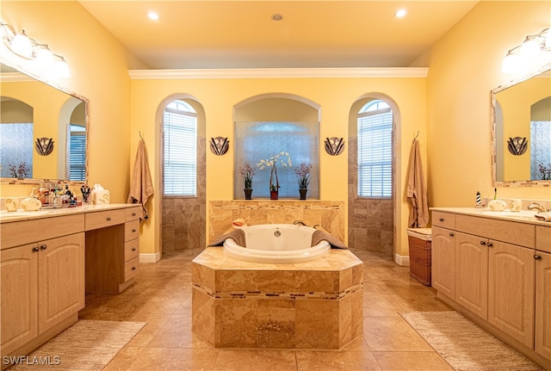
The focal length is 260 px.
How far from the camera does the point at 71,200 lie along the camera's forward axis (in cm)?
229

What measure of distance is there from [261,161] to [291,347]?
2.60m

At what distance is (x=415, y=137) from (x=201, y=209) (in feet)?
11.6

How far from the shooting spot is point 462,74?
113 inches

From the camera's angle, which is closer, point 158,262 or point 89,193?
point 89,193

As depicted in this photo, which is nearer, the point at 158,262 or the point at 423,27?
the point at 423,27

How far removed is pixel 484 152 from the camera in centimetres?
258

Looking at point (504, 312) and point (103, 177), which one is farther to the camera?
point (103, 177)

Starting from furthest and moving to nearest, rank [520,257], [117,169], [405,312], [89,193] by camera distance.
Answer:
1. [117,169]
2. [89,193]
3. [405,312]
4. [520,257]

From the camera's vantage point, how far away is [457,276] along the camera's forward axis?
2117 millimetres

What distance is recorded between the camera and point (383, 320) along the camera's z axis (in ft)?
6.77

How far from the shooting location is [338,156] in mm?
3555

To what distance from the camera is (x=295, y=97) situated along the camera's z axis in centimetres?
367

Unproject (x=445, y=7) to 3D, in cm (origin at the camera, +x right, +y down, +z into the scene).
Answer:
(176, -184, 269)

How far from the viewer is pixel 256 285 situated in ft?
5.50

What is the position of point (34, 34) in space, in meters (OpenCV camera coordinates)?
(-2.04, -1.28, 2.21)

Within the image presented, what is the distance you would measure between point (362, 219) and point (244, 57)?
3.20 m

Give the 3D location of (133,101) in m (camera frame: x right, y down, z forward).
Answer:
(-1.97, -1.18, 3.62)

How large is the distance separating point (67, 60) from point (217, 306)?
9.02ft

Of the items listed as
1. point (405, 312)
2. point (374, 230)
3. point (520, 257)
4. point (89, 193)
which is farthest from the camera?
point (374, 230)

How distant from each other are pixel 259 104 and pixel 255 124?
932mm

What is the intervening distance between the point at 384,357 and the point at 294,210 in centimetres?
203

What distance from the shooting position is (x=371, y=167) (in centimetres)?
442
